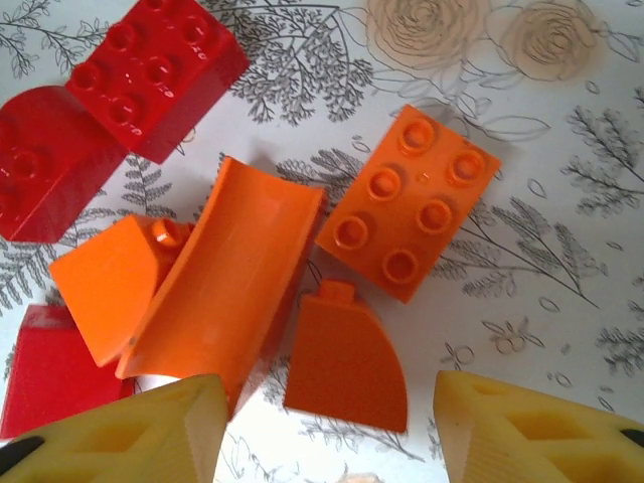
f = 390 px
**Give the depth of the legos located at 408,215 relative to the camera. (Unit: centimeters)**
10.9 centimeters.

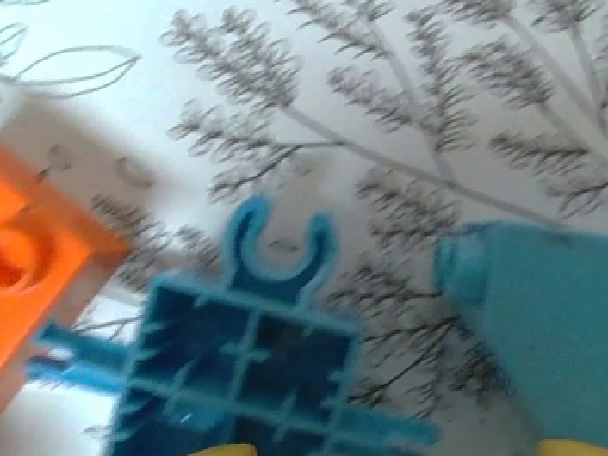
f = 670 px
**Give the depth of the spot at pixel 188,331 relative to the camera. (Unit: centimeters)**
10.4 centimeters.

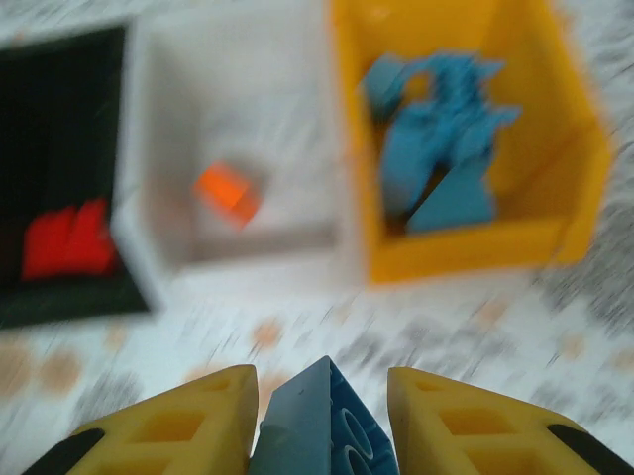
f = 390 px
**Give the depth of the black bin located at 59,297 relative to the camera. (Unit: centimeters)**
22.4 centimeters.

